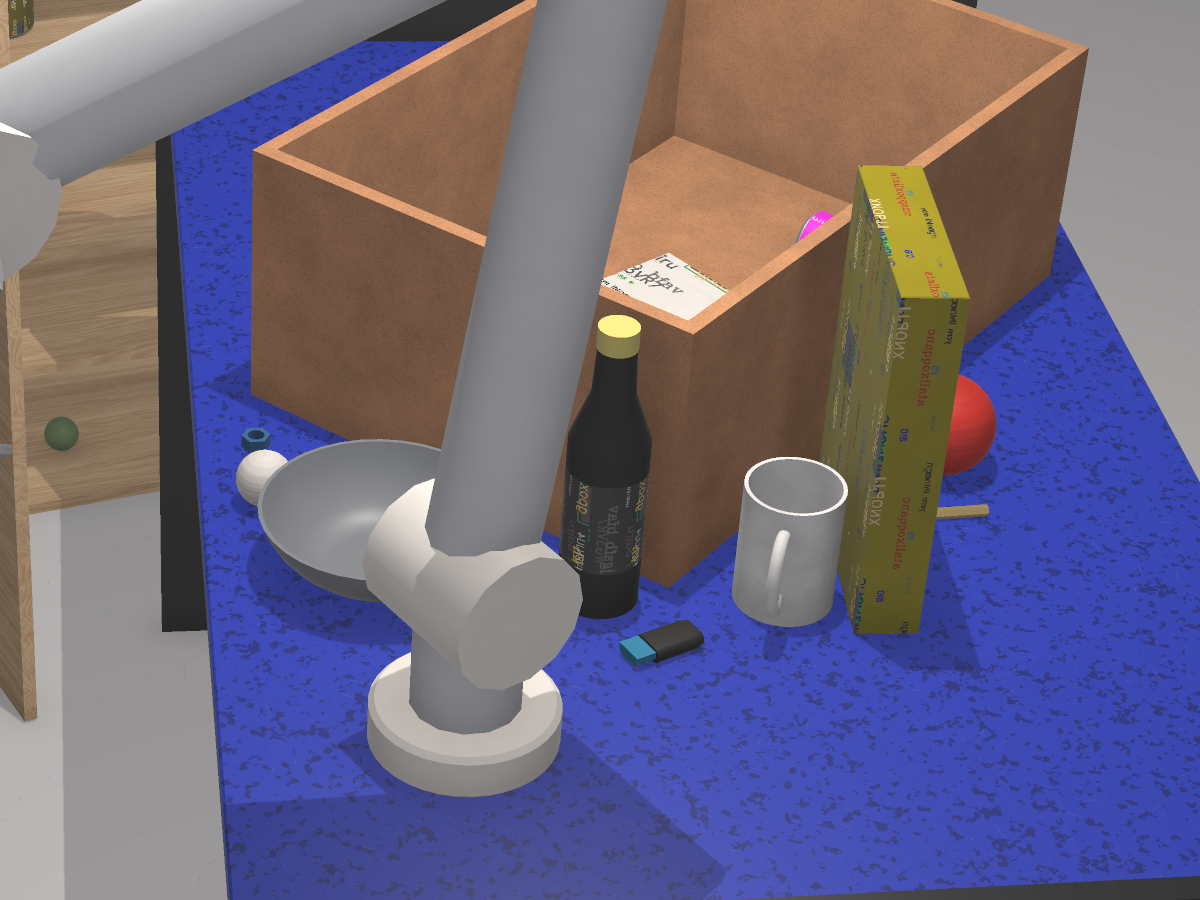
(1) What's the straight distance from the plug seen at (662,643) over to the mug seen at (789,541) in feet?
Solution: The vector from the plug seen at (662,643) to the mug seen at (789,541) has a length of 0.4 ft.
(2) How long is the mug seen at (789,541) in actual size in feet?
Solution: Judging from the image, the mug seen at (789,541) is about 0.4 ft long.
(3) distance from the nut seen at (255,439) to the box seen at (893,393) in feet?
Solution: From the nut seen at (255,439) to the box seen at (893,393) it is 1.8 ft.
